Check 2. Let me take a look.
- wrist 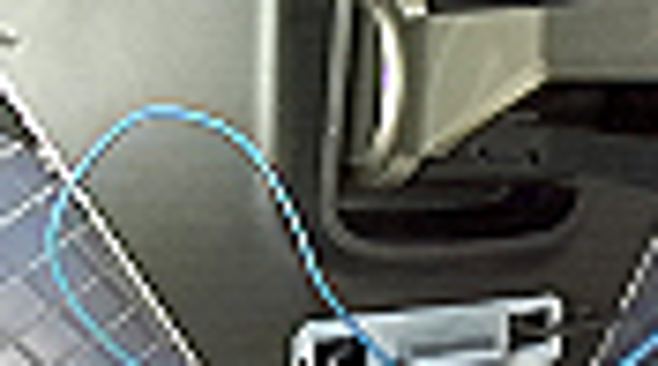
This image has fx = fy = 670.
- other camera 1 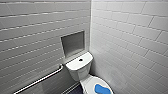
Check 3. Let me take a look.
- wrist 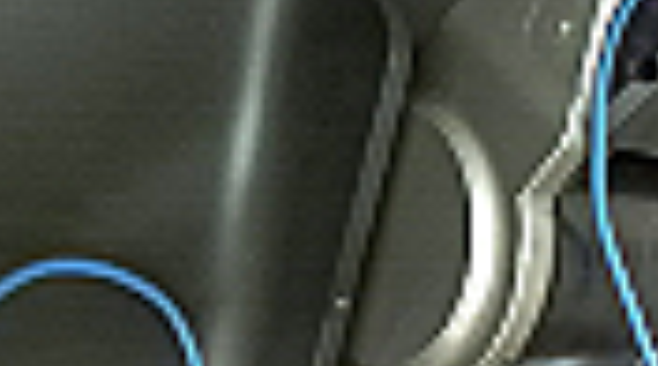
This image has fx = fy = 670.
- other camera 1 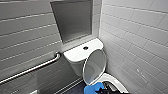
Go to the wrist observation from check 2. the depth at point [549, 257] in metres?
0.518m
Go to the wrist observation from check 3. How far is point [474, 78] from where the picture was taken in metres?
0.235m
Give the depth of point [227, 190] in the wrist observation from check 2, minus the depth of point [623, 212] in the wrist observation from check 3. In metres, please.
0.169m
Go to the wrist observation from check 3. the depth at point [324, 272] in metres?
0.261m
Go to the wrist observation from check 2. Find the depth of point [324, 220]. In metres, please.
0.423m
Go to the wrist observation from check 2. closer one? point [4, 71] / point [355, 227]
Point [4, 71]
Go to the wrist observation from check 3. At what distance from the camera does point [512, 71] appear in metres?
0.225m
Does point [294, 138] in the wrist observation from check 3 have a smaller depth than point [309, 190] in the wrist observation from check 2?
Yes
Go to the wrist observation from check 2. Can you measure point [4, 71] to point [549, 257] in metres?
0.395m
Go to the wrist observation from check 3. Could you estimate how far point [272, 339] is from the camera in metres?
0.272m
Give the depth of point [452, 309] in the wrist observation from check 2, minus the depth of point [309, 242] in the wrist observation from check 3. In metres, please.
0.227m
